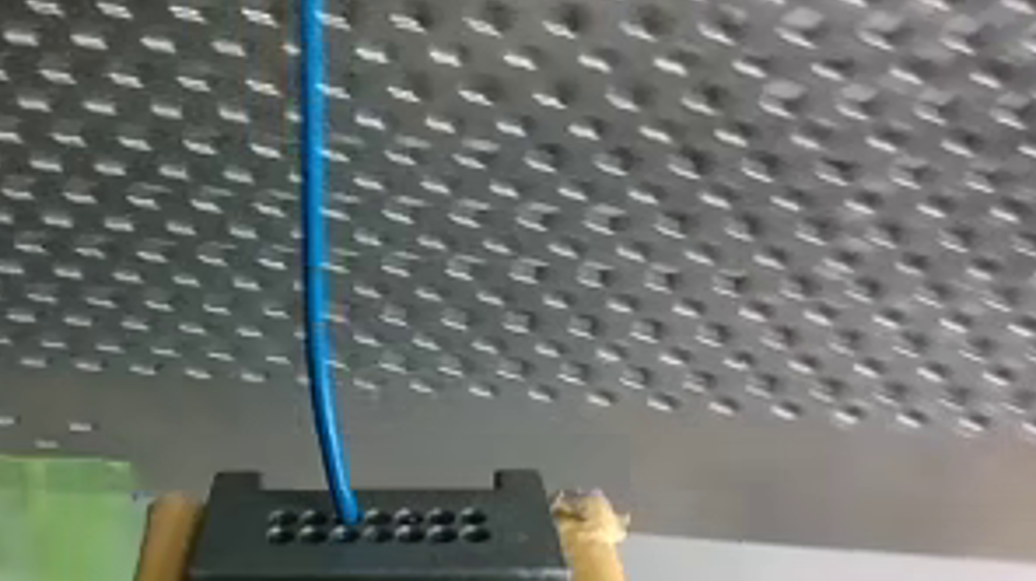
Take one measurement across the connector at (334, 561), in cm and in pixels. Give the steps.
Real span ≈ 3.9 cm
Opposite edges: (190, 561), (565, 561)
Span in the image = 565 − 190 = 375 px
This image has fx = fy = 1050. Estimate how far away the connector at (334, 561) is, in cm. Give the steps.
Distance = focal length × real span ÷ span in the image = 1050 × 3.9 ÷ 375 = 10.9 cm
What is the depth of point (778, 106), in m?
0.283
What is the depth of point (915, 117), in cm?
28.1
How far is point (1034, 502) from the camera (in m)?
0.362
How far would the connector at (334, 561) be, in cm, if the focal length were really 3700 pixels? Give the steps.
Distance = focal length × real span ÷ span in the image = 3700 × 3.9 ÷ 375 = 38.5 cm
